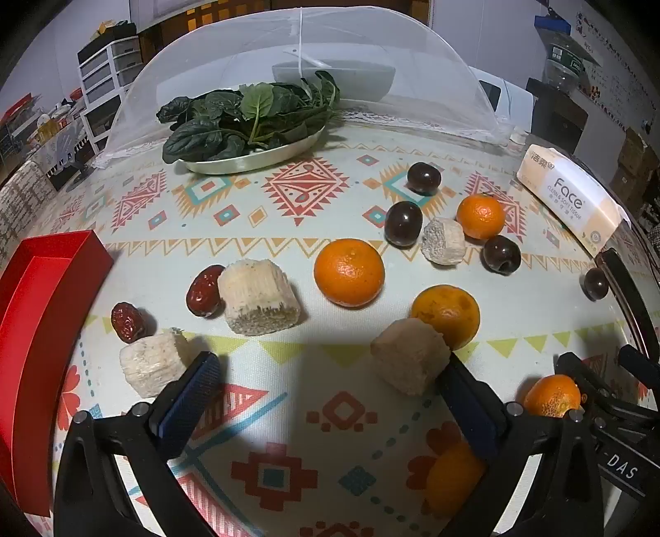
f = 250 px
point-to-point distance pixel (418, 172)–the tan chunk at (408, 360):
15.9 cm
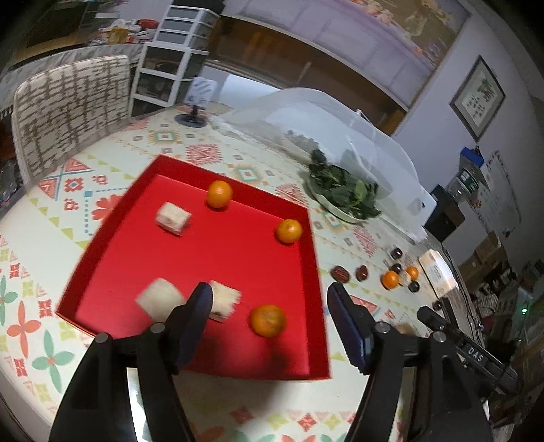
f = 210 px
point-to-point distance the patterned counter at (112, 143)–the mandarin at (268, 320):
37.2 cm
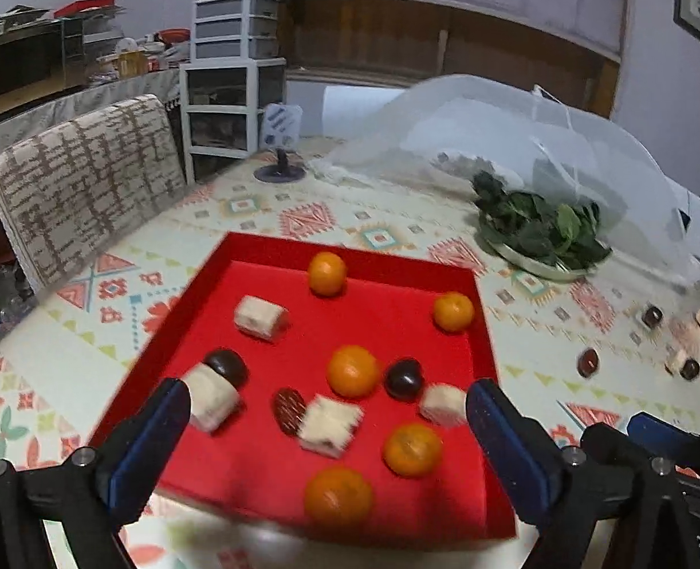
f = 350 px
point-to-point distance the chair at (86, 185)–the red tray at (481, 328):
61.5 cm
